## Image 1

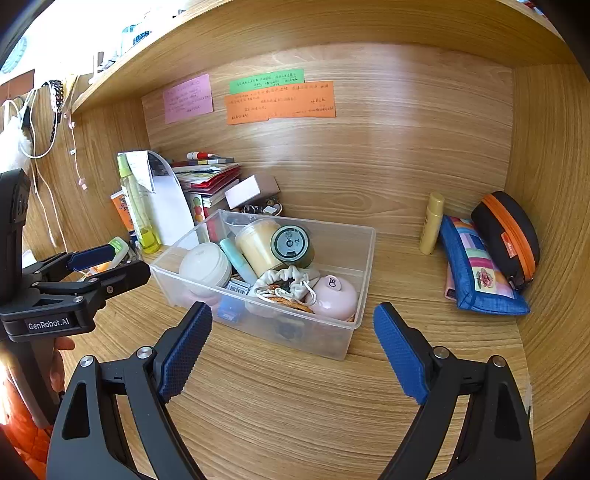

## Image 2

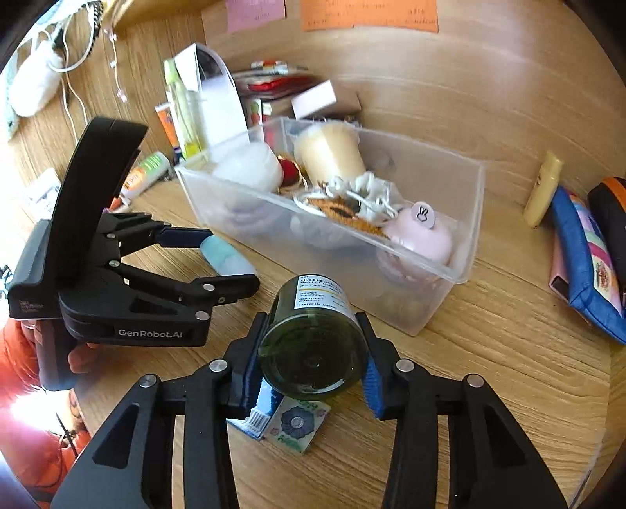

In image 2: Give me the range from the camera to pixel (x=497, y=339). Approx. 13.4 cm.
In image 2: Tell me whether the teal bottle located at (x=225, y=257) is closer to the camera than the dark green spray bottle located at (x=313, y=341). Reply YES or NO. NO.
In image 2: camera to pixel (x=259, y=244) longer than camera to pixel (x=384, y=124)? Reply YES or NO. NO.
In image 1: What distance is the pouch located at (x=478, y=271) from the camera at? Approx. 20.5 cm.
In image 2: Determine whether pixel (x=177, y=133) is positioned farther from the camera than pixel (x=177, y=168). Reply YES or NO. YES.
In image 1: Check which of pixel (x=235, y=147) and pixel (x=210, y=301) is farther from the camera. Pixel (x=235, y=147).
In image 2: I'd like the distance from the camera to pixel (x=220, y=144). Approx. 23.0 cm.
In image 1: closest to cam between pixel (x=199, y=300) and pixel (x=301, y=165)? Pixel (x=199, y=300).
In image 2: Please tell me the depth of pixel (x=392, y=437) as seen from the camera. Approx. 10.5 cm.
